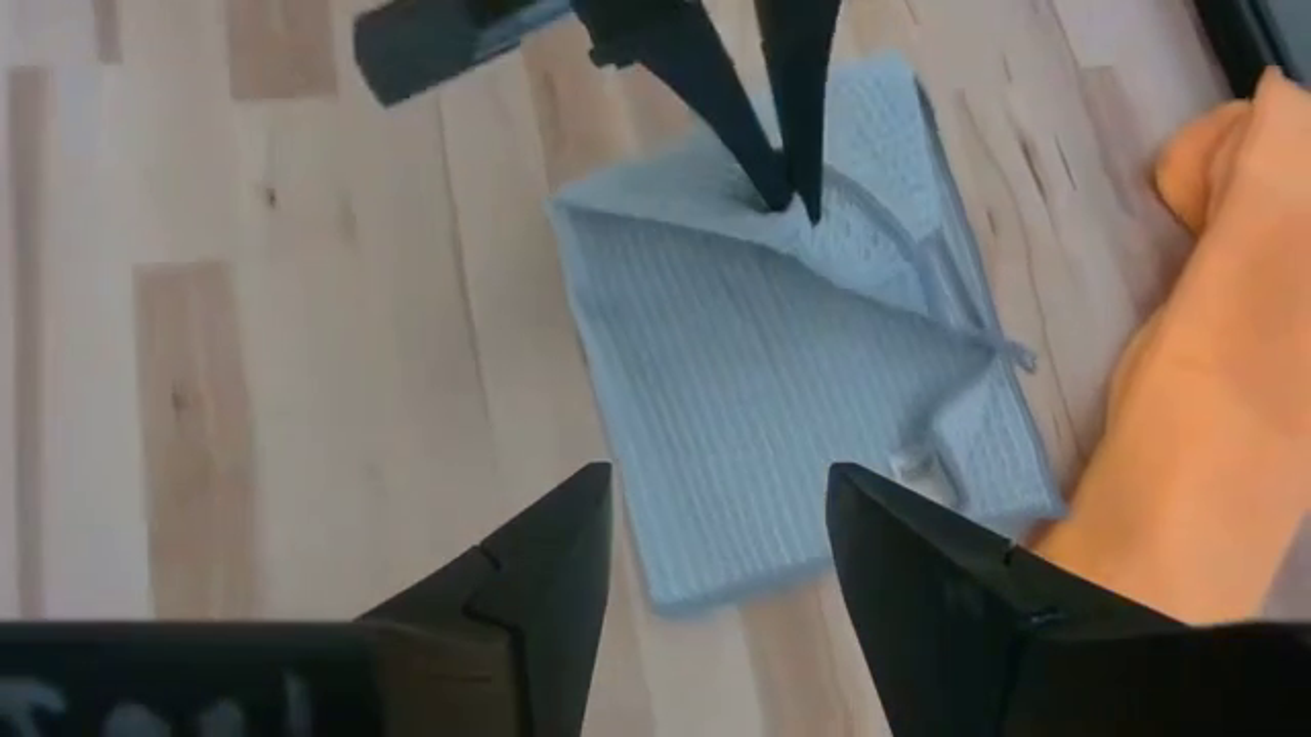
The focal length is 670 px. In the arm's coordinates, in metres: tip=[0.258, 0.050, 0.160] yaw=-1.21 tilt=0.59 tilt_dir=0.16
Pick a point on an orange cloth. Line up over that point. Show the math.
Orange cloth: at (1191, 504)
Going straight down, the gripper lands at: (627, 506)
Error right in the image ≈ 0.241 m
Error up in the image ≈ 0.001 m
Image right, in the arm's axes = (cos(yaw), sin(yaw)) = (cos(-1.21), sin(-1.21)) = (0.353, -0.936)
Image up, in the arm's axes = (-sin(yaw), cos(yaw)) = (0.936, 0.353)
Move = error right × image right + error up × image up = 0.241 × (0.353, -0.936) + 0.001 × (0.936, 0.353) = (0.086, -0.225) m
Target = tip + move = (0.258, 0.050) + (0.086, -0.225) = (0.344, -0.175) m
Length of the move = √(0.086² + (-0.225)²) = 0.241 m
Lined up already (within 0.02 m)? 0.241 ≥ 0.02, so no
